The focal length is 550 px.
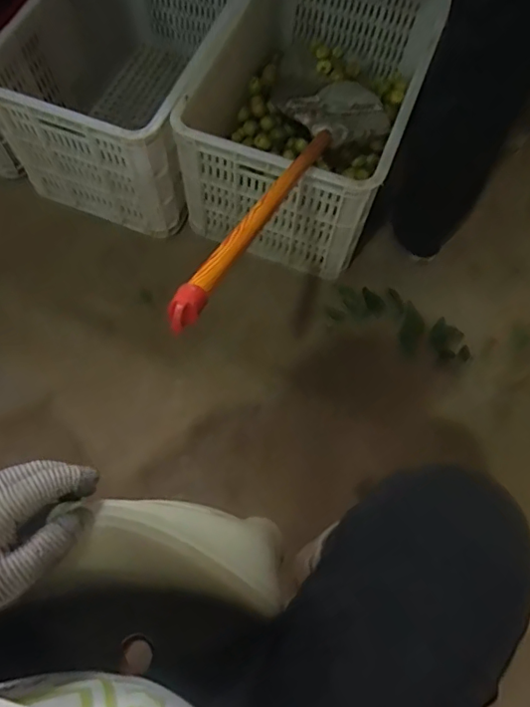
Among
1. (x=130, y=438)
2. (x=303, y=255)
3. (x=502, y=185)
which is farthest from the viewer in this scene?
(x=502, y=185)

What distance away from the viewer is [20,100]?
2.852 ft

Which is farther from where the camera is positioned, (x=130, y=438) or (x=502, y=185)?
(x=502, y=185)

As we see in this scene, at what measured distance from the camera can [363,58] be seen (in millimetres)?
1181

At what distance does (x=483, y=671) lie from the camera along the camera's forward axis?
1.521ft

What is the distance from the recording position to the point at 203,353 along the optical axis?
1.062 metres

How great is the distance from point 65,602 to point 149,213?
735mm

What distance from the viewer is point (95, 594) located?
22.13 inches

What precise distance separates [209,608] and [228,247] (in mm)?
408

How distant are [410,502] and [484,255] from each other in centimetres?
76.9

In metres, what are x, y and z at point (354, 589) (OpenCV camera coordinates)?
(0.076, 0.199, 0.491)

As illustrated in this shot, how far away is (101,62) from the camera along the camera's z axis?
46.70 inches

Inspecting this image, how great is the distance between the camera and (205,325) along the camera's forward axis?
1.084 m

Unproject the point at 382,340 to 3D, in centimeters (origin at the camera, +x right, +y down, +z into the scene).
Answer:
(22.4, -2.7, 107.5)

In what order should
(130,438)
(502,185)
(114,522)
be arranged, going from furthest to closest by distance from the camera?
1. (502,185)
2. (130,438)
3. (114,522)

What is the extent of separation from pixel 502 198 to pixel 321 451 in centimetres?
66.8

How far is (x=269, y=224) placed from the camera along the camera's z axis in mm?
1019

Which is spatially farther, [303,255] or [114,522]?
[303,255]

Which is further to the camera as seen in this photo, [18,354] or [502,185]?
[502,185]

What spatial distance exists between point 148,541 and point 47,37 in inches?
40.06

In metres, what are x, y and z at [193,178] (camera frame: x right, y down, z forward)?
(-0.129, -0.314, 0.974)

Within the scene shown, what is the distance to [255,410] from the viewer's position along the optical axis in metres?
1.016

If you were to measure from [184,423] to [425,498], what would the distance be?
1.755ft
